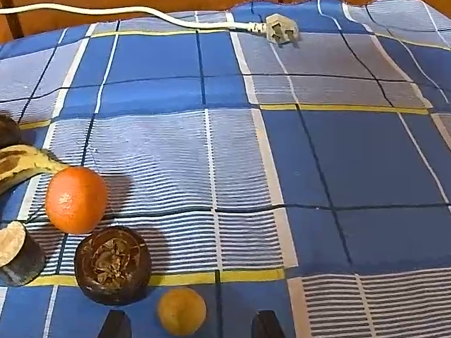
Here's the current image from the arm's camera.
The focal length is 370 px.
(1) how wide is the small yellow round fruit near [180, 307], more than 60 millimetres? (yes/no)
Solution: No.
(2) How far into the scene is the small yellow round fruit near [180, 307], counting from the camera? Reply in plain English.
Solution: Roughly 171 millimetres.
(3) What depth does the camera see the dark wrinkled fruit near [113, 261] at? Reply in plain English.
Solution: It's about 185 millimetres away.
